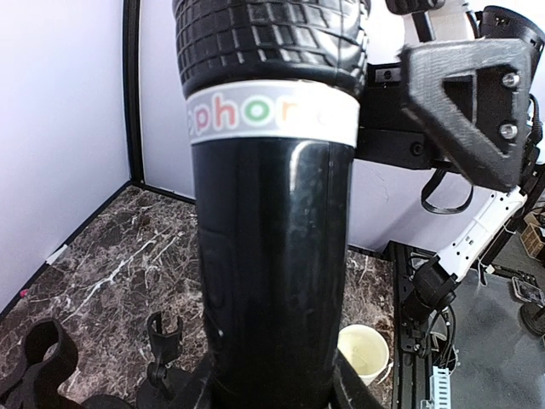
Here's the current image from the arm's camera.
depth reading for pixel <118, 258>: 545 millimetres
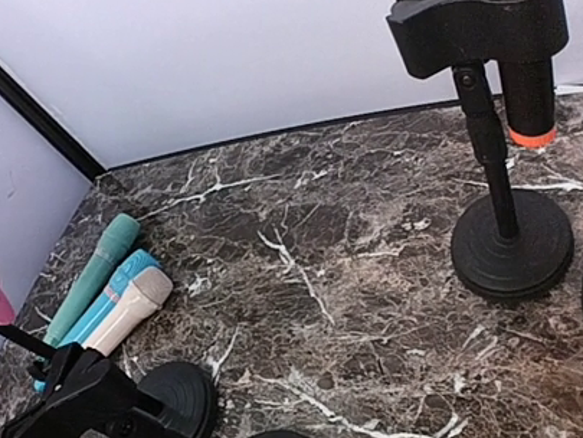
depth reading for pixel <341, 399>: 386 millimetres
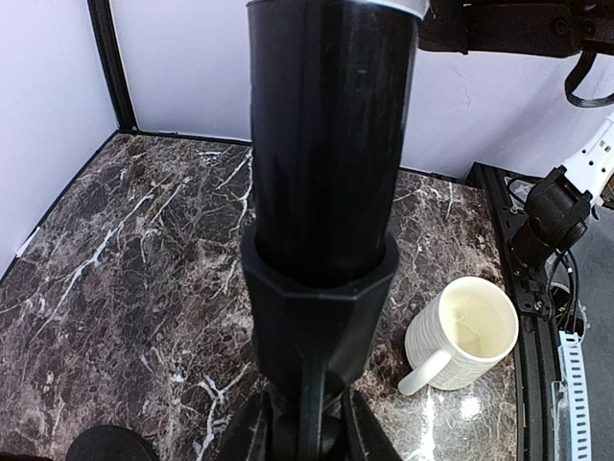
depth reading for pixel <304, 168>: 61 millimetres
